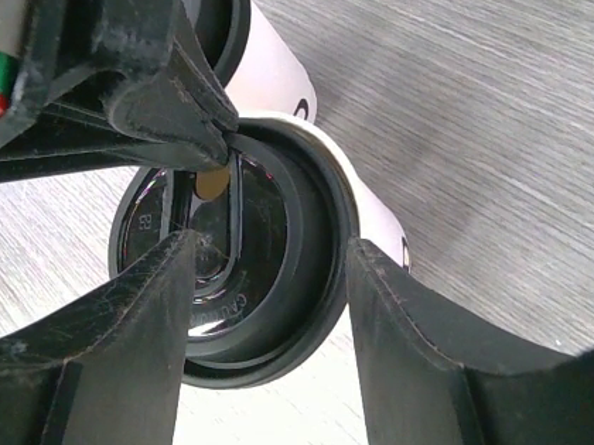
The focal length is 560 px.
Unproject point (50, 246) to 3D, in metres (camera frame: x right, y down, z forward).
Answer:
(-0.173, 0.017, 0.384)

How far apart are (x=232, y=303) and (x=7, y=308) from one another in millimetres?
301

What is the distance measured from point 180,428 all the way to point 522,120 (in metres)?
0.245

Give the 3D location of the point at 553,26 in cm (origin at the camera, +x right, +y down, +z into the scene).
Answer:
(12.3, -9.4, 26.1)

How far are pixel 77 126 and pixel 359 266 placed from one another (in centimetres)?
7.1

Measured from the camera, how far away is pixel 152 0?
0.061 meters

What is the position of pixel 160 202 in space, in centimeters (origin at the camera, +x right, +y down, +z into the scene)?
(-4.5, -0.7, 18.2)

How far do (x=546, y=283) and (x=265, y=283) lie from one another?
0.150 meters

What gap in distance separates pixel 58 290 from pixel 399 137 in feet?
0.818

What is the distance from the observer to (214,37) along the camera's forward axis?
0.205 meters

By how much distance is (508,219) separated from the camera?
26.0 cm

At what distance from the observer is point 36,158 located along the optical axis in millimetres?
138

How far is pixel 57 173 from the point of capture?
0.146 m

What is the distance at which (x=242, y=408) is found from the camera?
1.000ft

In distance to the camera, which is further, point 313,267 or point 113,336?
point 313,267

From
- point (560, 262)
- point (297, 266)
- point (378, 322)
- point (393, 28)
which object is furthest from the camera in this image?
point (393, 28)

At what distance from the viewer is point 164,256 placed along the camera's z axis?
0.118 m

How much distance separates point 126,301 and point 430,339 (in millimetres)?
49

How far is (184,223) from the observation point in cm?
17.7

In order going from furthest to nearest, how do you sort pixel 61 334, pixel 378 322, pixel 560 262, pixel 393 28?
pixel 393 28
pixel 560 262
pixel 378 322
pixel 61 334

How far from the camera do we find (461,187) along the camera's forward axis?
27.0cm

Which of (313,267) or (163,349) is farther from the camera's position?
(313,267)

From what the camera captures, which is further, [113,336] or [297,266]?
[297,266]
